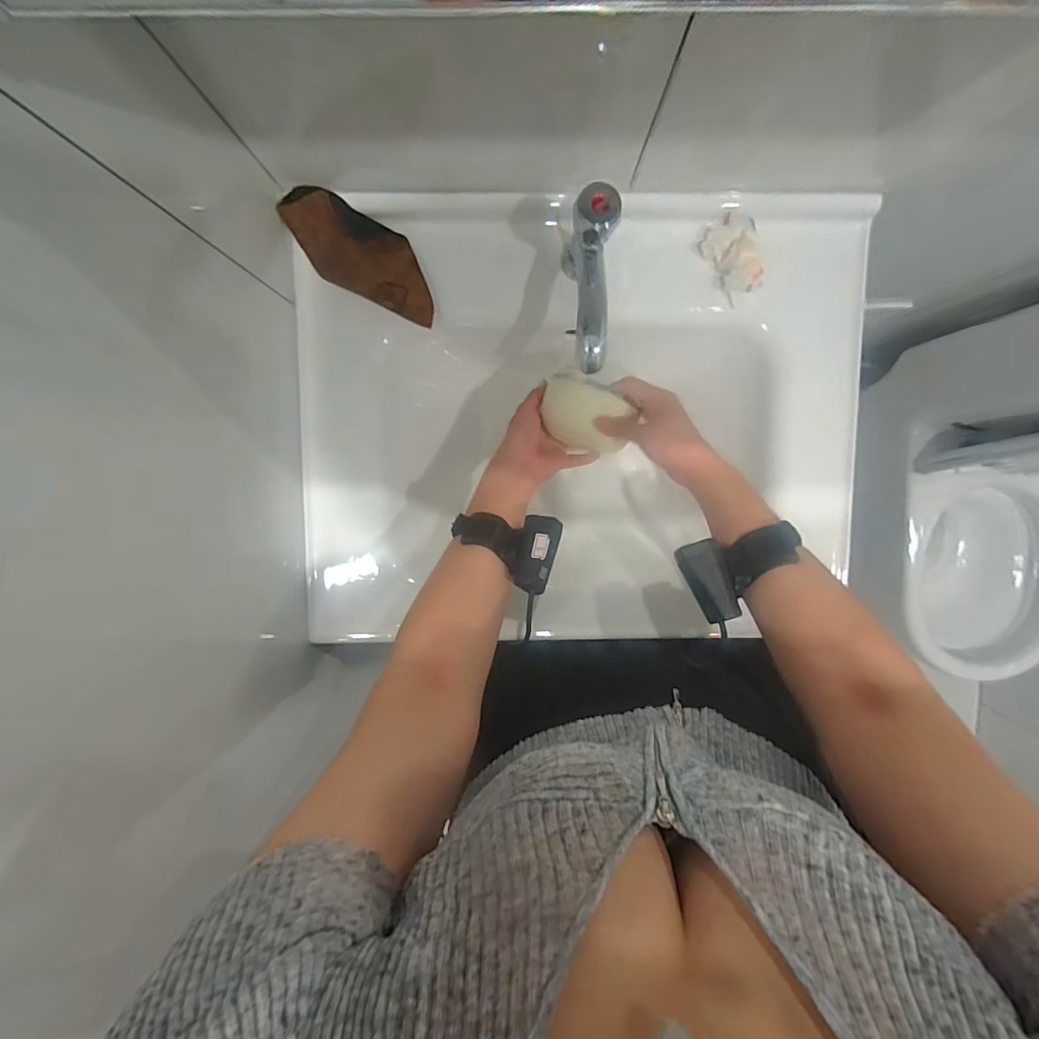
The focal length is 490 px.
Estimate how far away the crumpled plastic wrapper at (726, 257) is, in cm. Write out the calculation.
Endpoints: (716, 218), (755, 289)
Actual span ≈ 8.4 cm
Span in pixels = √((755 - 716)² + (289 - 218)²) = 81 px
Distance from the camera = focal length × actual span / span in pixels = 490 × 8.4 / 81 = 50.8 cm
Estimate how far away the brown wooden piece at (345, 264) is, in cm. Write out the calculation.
Endpoints: (276, 203), (433, 300)
Actual span ≈ 18.7 cm
Span in pixels = √((433 - 276)² + (300 - 203)²) = 185 px
Distance from the camera = focal length × actual span / span in pixels = 490 × 18.7 / 185 = 49.5 cm
